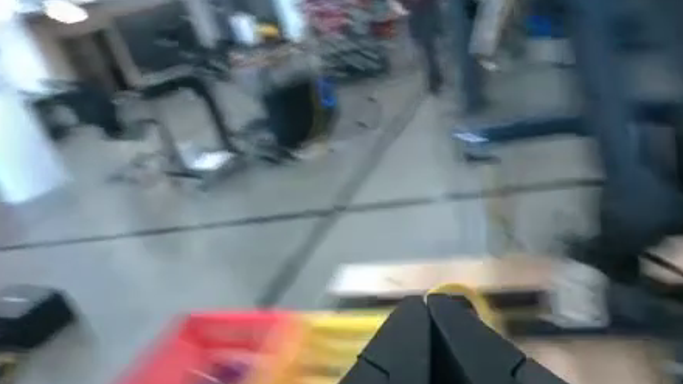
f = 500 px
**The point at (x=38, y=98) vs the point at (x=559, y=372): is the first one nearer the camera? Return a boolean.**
false

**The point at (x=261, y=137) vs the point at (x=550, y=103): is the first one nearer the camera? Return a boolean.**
false

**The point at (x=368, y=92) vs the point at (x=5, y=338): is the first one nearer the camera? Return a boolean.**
false

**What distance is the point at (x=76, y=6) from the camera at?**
From the lens, the point at (x=76, y=6) is about 4.96 metres away.

